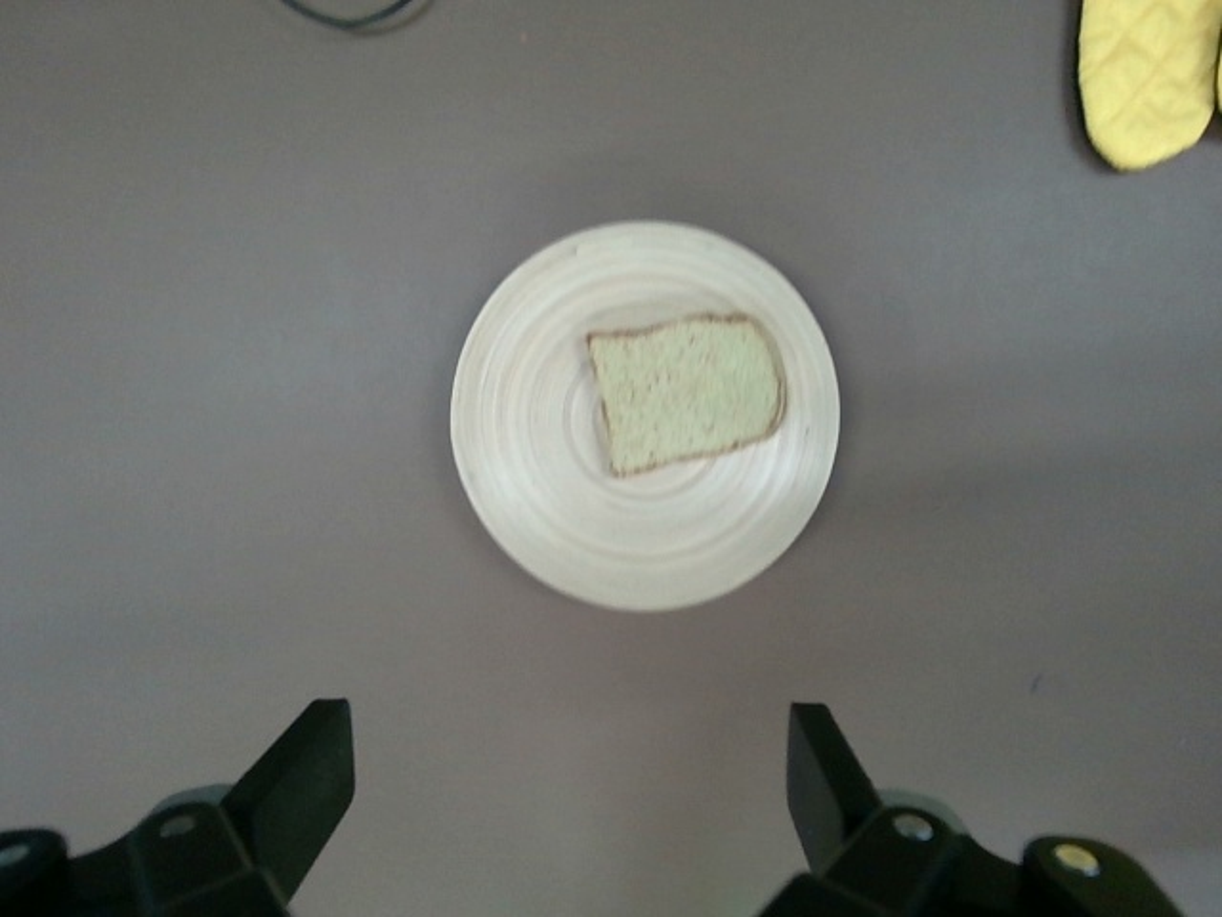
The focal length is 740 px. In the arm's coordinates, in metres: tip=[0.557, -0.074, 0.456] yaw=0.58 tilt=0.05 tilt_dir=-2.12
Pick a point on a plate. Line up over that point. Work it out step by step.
Plate: at (673, 535)
Going straight down, the gripper lands at: (628, 484)
Offset right in the picture ≈ 0.036 m
Offset up in the picture ≈ -0.042 m
Picture right, in the arm's axes = (cos(yaw), sin(yaw)) = (cos(0.58), sin(0.58)) = (0.836, 0.548)
Picture up, in the arm's axes = (-sin(yaw), cos(yaw)) = (-0.548, 0.836)
Move = offset right × picture right + offset up × picture up = 0.036 × (0.836, 0.548) + (-0.042) × (-0.548, 0.836) = (0.053, -0.015) m
New position = tip + move = (0.557, -0.074) + (0.053, -0.015) = (0.610, -0.089) m
Length of the move = √(0.053² + (-0.015)²) = 0.055 m
Lined up to begin with (within 0.02 m)? 0.055 ≥ 0.02, so no
